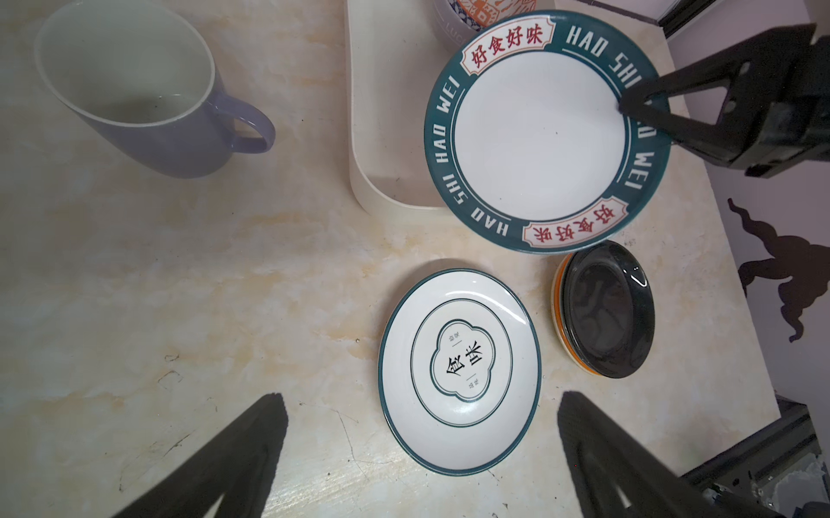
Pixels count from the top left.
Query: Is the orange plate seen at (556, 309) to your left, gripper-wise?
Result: no
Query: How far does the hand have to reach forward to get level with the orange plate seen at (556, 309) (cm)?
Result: 21.1 centimetres
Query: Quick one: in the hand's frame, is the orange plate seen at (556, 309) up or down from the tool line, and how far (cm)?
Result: down by 12.4 centimetres
